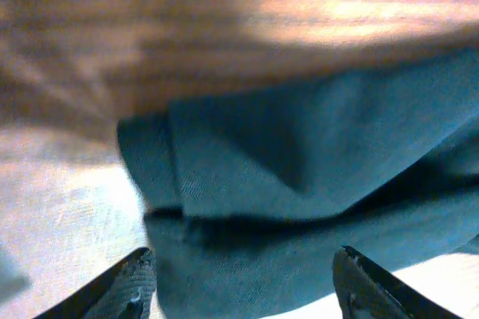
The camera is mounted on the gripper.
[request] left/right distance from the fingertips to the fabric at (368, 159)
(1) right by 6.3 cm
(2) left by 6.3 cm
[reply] (1)
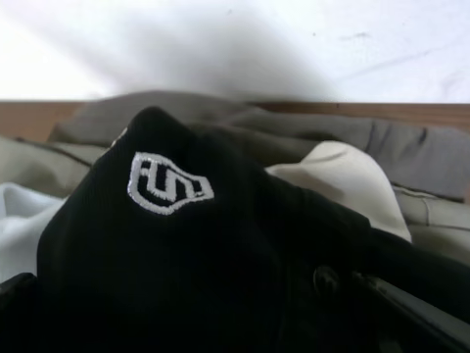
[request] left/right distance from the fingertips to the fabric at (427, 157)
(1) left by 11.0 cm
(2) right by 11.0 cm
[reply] (2)
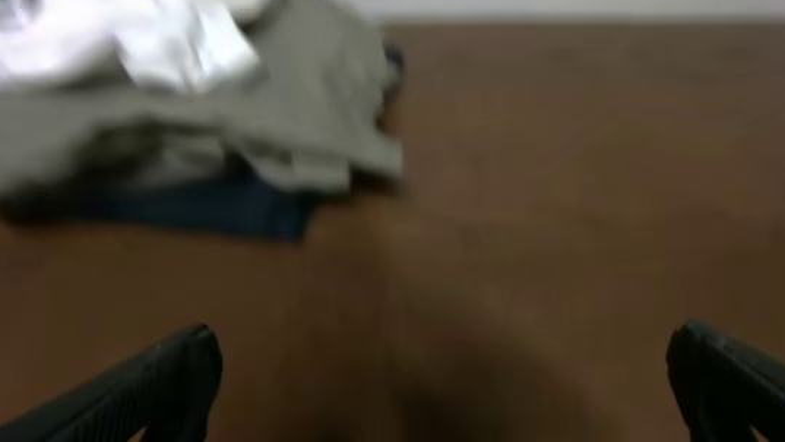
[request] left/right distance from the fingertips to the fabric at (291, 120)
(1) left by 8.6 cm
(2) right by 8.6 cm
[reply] (1)
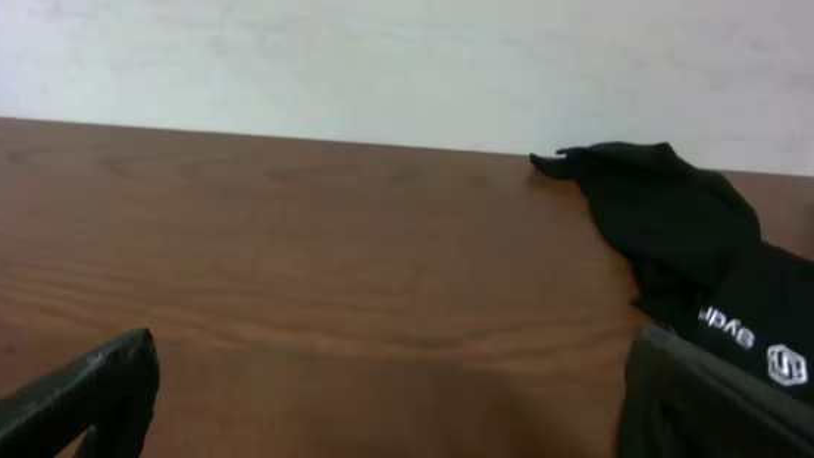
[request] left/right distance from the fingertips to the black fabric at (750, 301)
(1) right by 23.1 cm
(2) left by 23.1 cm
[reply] (1)
